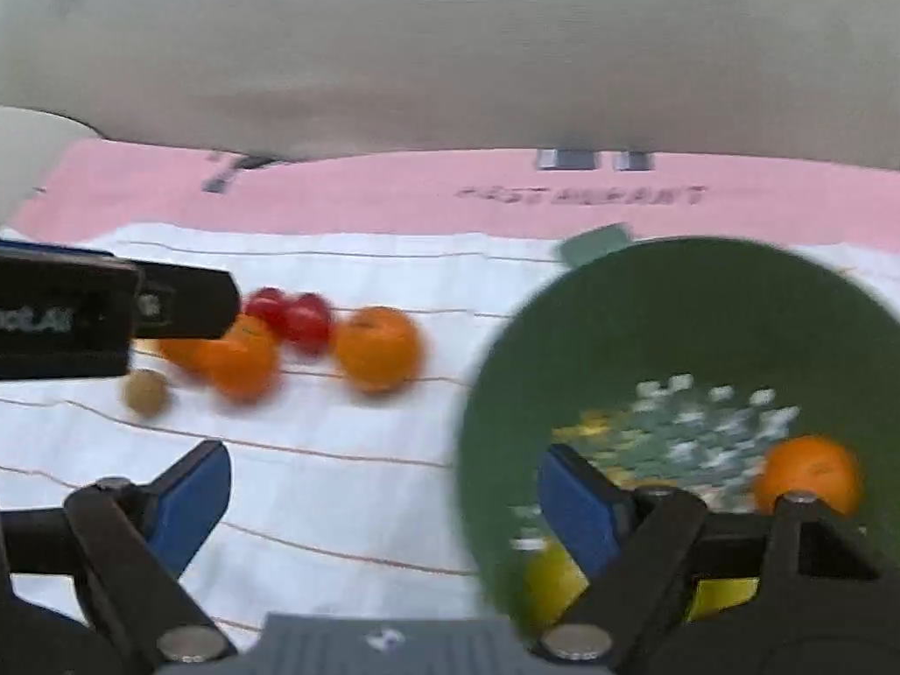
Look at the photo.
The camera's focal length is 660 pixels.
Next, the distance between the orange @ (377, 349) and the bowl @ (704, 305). About 15.4 cm.
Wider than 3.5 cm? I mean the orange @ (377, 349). yes
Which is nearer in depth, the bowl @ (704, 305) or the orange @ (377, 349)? The nearer one is the bowl.
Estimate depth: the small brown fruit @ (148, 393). Roughly 34.4 cm.
